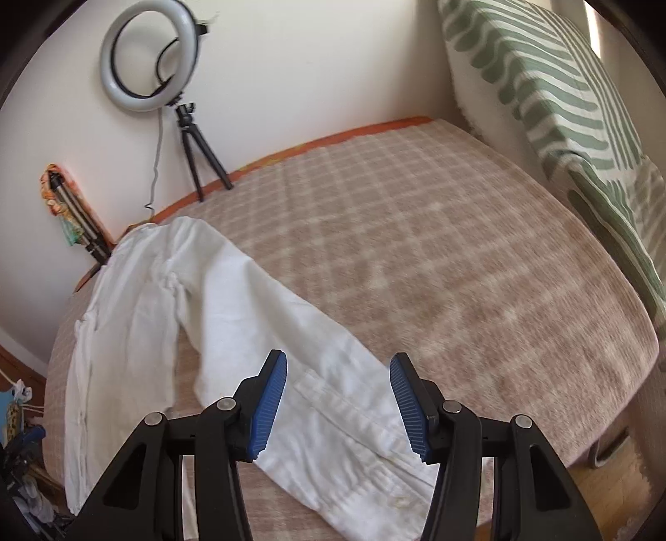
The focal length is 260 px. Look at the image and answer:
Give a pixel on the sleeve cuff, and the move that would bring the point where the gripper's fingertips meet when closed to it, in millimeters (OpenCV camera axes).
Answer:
(378, 501), offset (28, 108, -1)

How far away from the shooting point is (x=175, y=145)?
415 millimetres

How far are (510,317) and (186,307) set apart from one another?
12.89 inches

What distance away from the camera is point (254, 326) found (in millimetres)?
228

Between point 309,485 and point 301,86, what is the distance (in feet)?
2.014

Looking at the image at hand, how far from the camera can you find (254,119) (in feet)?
1.421

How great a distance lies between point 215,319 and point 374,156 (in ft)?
1.118

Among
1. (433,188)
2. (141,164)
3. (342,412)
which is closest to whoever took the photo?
(342,412)

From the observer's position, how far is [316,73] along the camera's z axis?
1.256ft

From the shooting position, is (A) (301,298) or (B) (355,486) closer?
(B) (355,486)

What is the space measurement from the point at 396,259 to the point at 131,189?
2.061ft

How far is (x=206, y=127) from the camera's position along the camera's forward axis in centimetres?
41.0

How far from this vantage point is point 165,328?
252mm

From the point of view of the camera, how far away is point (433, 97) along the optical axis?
0.459m

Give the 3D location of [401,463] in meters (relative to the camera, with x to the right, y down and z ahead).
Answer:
(0.044, 0.119, 0.141)

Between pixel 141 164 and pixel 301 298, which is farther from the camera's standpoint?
pixel 141 164

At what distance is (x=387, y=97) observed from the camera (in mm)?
450

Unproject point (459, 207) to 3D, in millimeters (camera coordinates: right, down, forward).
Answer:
(146, -96, 266)
